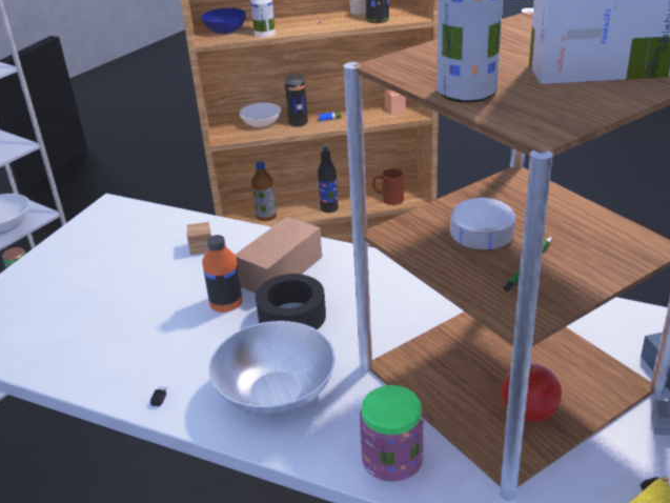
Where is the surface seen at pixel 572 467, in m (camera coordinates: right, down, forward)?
(0.314, 0.285, 1.048)

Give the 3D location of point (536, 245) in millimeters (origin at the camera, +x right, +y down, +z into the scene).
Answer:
(202, -6, 792)

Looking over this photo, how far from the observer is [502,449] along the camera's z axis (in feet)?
3.51

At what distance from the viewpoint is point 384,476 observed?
1.04 metres

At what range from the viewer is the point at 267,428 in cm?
113.8

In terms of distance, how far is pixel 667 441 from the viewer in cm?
107.5

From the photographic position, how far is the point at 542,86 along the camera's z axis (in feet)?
2.87

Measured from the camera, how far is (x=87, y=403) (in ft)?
3.94

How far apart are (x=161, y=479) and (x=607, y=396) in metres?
1.38

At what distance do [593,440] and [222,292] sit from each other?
0.63m

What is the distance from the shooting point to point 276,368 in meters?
1.23

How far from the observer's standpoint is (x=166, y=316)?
1366mm

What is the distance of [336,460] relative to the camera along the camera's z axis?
108.2 centimetres

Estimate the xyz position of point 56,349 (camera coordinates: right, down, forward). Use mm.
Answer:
(-454, 160, 1309)

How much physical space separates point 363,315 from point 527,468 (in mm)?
309

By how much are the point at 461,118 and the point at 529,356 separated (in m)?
0.27

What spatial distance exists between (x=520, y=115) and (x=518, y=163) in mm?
407
